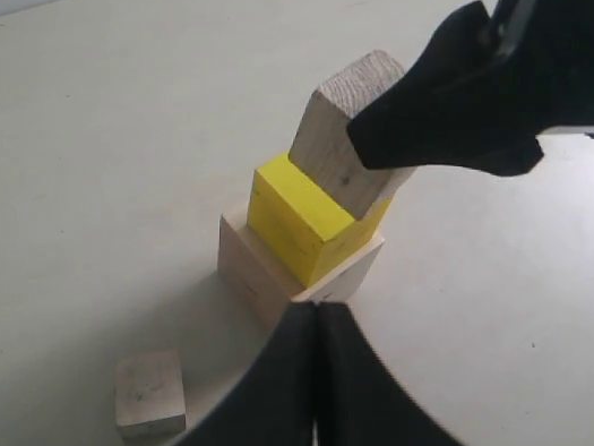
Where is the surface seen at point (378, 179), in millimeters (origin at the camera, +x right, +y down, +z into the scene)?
(37, -20, 249)

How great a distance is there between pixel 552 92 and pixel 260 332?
29.4 centimetres

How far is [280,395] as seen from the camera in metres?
0.081

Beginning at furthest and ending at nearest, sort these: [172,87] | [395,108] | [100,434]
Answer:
[172,87] → [100,434] → [395,108]

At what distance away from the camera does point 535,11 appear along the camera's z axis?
0.157 meters

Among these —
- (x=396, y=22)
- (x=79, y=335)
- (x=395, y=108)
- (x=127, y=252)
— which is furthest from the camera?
(x=396, y=22)

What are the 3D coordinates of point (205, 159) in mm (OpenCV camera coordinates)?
(-80, -56, 488)

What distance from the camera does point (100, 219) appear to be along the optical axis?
0.444 metres

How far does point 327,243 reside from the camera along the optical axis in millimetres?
304

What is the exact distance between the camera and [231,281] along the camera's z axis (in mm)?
419

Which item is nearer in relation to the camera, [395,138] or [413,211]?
[395,138]

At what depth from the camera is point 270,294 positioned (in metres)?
0.367

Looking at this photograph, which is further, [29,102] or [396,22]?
[396,22]

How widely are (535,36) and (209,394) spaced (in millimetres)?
310

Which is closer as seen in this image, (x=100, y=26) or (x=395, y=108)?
(x=395, y=108)

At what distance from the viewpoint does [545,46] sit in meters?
0.159

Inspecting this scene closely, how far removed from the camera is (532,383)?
0.420 m

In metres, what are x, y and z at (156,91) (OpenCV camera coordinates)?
(-0.131, -0.123, 0.521)

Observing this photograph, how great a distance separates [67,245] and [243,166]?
0.504 feet

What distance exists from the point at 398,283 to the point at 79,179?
0.272 metres

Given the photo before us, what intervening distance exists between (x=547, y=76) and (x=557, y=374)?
1.086ft

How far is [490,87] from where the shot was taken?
17.2cm

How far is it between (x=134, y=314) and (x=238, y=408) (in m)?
0.349
